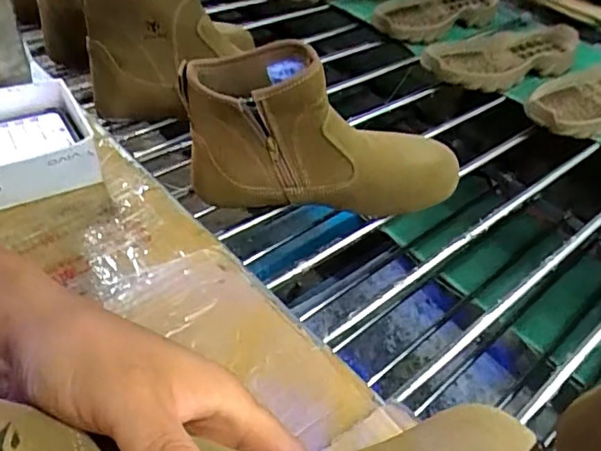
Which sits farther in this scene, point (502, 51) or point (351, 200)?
point (502, 51)

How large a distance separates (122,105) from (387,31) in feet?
1.37

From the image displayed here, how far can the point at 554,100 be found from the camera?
737 mm

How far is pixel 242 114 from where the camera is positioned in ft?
1.41

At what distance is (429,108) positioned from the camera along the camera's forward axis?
0.78 meters

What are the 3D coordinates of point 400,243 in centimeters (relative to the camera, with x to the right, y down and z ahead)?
(17.8, 3.2, 97.5)

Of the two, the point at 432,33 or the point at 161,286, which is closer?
the point at 161,286

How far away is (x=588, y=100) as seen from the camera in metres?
0.75

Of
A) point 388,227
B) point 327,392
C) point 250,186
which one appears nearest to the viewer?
point 327,392

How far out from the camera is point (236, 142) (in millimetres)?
459

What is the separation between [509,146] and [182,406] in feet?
1.85

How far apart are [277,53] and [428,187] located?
191mm

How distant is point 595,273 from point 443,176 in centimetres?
66.5

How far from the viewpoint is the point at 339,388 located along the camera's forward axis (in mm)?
356

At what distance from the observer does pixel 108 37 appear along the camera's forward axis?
526mm

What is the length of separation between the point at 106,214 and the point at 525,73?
0.61 metres

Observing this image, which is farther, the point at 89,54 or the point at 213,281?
the point at 89,54

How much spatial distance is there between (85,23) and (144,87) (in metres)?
0.08

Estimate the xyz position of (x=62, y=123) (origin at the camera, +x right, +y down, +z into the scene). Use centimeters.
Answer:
(-21.2, -9.1, 48.5)

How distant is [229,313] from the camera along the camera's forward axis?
1.280 feet

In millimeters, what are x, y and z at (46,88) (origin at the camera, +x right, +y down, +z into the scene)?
(-230, -124, 492)

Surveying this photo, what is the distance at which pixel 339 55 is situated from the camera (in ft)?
2.58

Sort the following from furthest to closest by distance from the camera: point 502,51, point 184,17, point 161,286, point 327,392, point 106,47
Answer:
point 502,51 → point 184,17 → point 106,47 → point 161,286 → point 327,392
